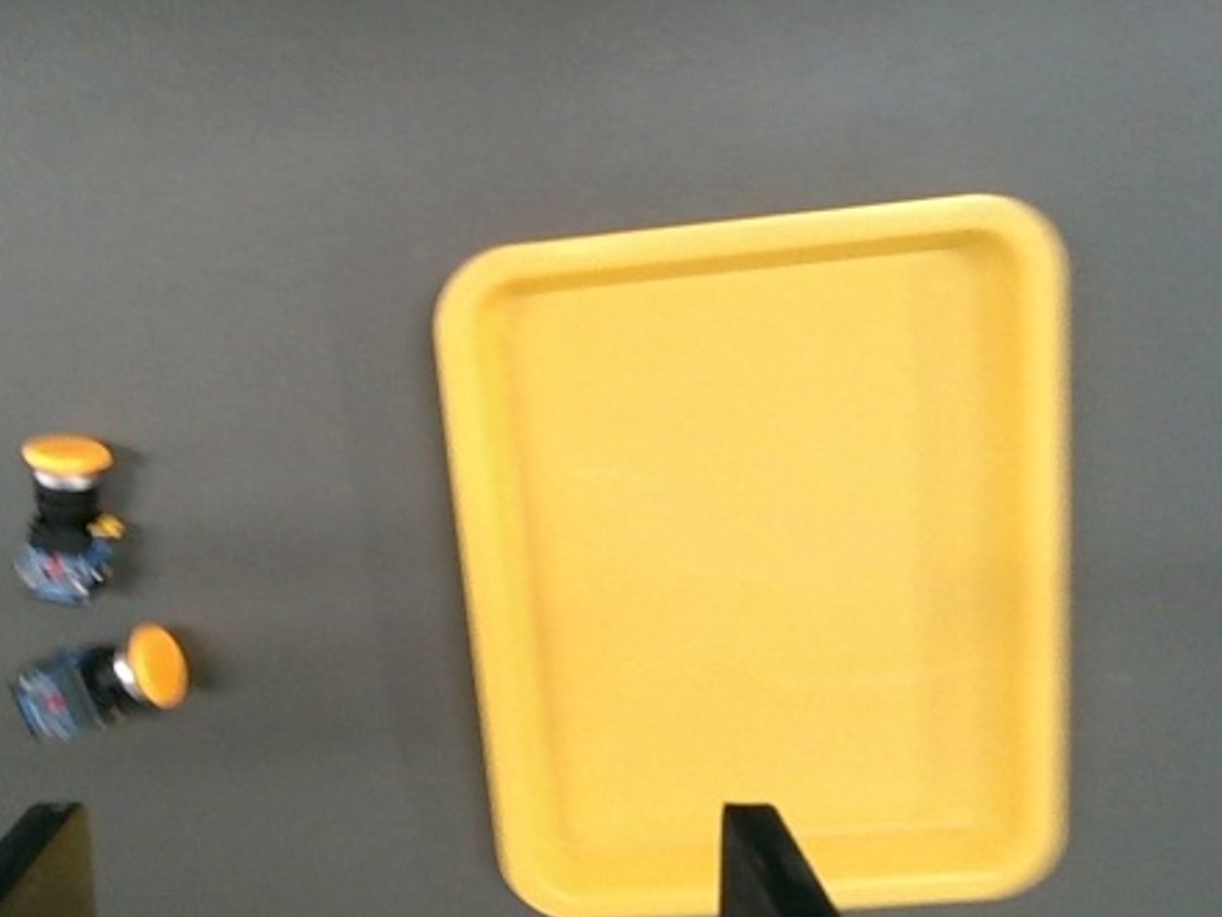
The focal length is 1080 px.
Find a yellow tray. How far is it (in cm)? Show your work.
Position in the image: (759, 445)
Edge pixels: (466, 586), (1064, 540)
Apparent size = sqrt((1064 - 466)^2 + (586 - 540)^2) = 600 px
Real size: about 26.9 cm
Depth = focal length * real size / apparent size = 1080 * 26.9 / 600 = 48.4 cm
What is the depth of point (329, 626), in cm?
54.4
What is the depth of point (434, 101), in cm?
48.4
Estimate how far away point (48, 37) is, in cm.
49.3
